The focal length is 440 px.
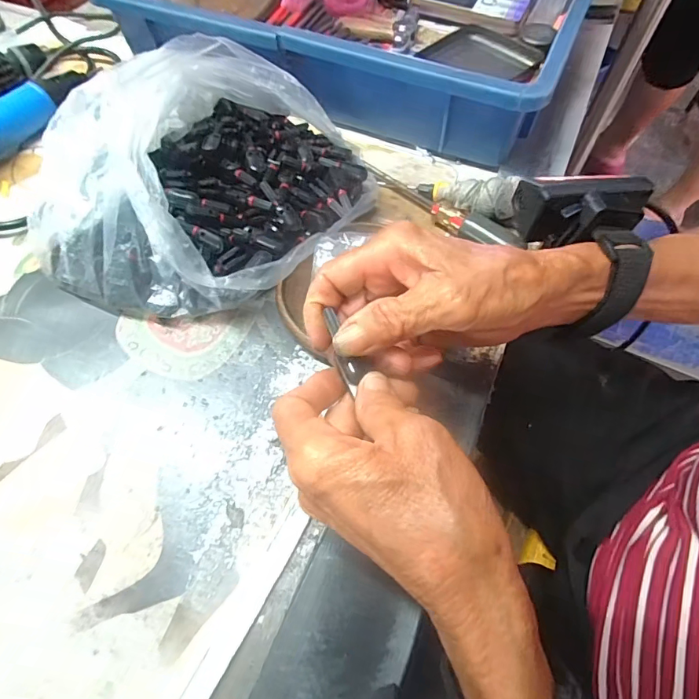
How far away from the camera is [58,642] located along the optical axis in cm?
22.0

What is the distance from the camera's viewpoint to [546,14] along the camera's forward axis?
43.4 centimetres

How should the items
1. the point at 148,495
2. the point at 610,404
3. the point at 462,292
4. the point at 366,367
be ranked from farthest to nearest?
1. the point at 610,404
2. the point at 148,495
3. the point at 366,367
4. the point at 462,292

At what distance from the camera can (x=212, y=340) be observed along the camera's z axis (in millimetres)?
308

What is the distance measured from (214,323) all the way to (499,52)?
15.72 inches

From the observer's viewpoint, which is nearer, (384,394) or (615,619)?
(384,394)

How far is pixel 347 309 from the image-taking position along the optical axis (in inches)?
9.20

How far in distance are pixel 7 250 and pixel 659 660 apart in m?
0.515

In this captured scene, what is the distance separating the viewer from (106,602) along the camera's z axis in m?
0.229

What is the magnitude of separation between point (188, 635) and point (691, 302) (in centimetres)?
32.5

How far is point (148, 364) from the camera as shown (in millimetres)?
298

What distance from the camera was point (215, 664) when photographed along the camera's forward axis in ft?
0.698

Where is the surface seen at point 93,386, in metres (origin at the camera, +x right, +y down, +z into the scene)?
(-0.168, 0.025, 0.290)

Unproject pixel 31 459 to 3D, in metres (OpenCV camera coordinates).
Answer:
(-0.194, 0.067, 0.269)

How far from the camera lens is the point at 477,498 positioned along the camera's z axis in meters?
0.150

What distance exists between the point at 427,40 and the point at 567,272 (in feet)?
1.333

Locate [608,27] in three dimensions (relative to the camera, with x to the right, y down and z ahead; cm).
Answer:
(28.4, -35.3, 48.3)

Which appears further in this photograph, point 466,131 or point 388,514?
point 466,131

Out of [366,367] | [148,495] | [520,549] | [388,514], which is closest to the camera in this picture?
[388,514]

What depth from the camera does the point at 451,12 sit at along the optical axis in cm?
47.1

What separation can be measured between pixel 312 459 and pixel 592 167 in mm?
1486

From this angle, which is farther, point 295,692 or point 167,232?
point 167,232

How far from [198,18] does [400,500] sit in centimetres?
42.6
